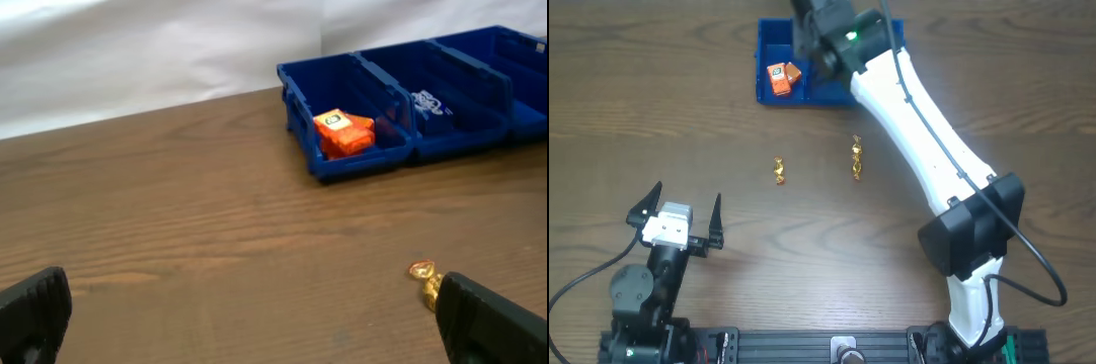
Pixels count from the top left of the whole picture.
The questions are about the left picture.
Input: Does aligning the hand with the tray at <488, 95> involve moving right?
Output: Yes.
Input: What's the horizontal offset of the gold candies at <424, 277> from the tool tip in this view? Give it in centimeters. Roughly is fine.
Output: Right by 12 cm.
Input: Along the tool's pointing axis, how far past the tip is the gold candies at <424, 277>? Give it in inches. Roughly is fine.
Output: 6 in.
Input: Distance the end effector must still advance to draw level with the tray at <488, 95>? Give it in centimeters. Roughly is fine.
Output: 32 cm.
